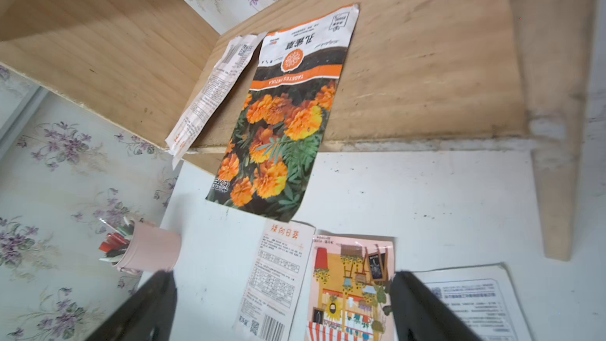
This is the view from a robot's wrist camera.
In image terms, is the needed movement of the white printed seed bag @ (213, 91) to the left or to the right to align it with the gripper?
Right
Tell me: is the orange-marigold seed bag @ (282, 123) closer to or farther from the camera than the white printed seed bag @ (213, 91)?
Closer
